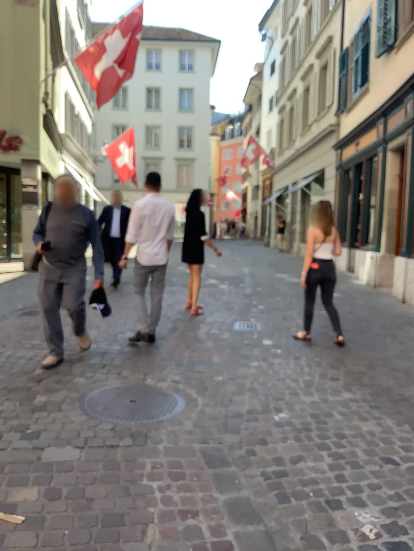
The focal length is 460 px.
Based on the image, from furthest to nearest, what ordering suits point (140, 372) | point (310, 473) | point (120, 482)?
1. point (140, 372)
2. point (310, 473)
3. point (120, 482)

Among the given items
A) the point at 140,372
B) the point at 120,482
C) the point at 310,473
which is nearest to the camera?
the point at 120,482

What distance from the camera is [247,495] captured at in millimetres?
2252

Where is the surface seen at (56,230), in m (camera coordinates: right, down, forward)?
(-1.30, -0.37, 3.96)

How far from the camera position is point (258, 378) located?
3.86 metres

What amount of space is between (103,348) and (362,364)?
8.08 feet

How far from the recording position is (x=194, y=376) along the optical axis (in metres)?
3.88

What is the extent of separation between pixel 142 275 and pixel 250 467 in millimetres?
2668

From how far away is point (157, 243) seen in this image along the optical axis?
4703mm

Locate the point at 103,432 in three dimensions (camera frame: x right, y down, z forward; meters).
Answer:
(-0.63, 0.96, 2.79)

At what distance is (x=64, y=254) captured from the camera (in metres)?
3.98

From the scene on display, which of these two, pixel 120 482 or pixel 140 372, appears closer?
pixel 120 482

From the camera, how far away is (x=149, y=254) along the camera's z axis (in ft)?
15.5

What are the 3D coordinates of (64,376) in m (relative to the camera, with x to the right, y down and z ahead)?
(-1.15, 0.83, 3.71)

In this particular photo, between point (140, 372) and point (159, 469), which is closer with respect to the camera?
point (159, 469)

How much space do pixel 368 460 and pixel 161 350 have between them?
244 cm

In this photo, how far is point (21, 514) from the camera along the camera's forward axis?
2.00 m

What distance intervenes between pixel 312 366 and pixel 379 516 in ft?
6.97

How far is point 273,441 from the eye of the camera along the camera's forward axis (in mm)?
2781

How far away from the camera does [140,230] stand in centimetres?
472

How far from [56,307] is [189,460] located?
2.06 meters

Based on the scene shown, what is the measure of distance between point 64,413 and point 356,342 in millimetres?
3190
